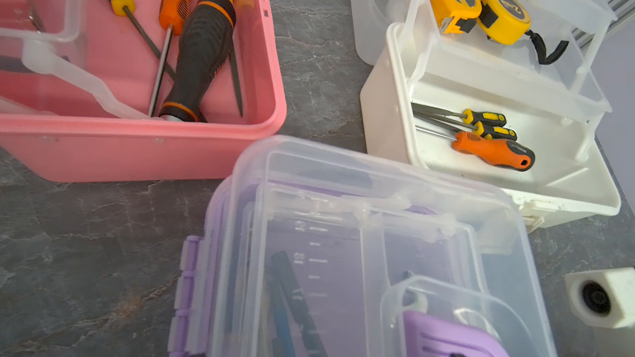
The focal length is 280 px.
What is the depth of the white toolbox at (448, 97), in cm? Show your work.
True size ≈ 26.7 cm
Edges: (360, 97), (604, 97)
Size in the image = 604 - 360 = 244 px
Depth = focal length * true size / size in the image = 280 * 26.7 / 244 = 30.6 cm
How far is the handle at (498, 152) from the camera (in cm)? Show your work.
True size ≈ 10.0 cm
Edges: (452, 143), (534, 159)
Size in the image = sqrt((534 - 452)^2 + (159 - 143)^2) = 84 px
Depth = focal length * true size / size in the image = 280 * 10.0 / 84 = 33.3 cm
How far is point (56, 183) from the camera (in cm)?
18.1
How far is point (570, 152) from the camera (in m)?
0.34
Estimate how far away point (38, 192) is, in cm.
17.6
